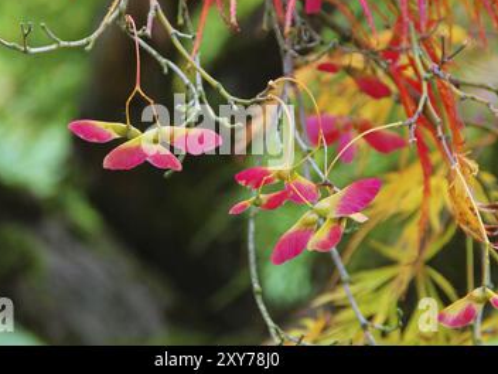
distance from camera to the pink winged seed at [195, 140]? Answer: Roughly 44.1 cm.
Quick one: how much further out is the spot at pixel [343, 128] than the spot at pixel [344, 208]? Answer: 18.6 cm more distance.
How far apart are the yellow leaf at [466, 200] and the pink winged seed at [195, 140] in real space, point to point? Answer: My estimate is 8.1 cm.
